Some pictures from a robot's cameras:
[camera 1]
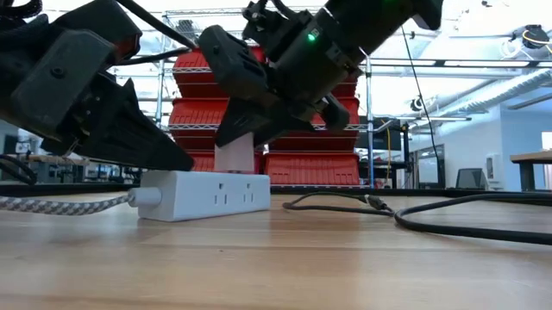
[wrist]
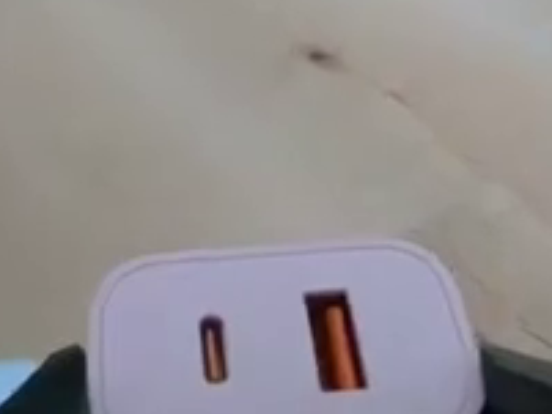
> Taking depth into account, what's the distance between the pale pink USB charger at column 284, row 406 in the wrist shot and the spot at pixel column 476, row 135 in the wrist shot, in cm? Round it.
Around 16 cm.
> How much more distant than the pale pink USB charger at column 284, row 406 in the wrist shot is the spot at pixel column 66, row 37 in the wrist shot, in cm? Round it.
Around 16 cm.
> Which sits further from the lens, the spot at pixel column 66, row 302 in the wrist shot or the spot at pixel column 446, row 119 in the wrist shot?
The spot at pixel column 446, row 119 in the wrist shot.
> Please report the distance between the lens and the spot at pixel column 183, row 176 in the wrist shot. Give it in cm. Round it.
Around 22 cm.
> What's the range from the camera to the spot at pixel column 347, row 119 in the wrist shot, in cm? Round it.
Around 24 cm.
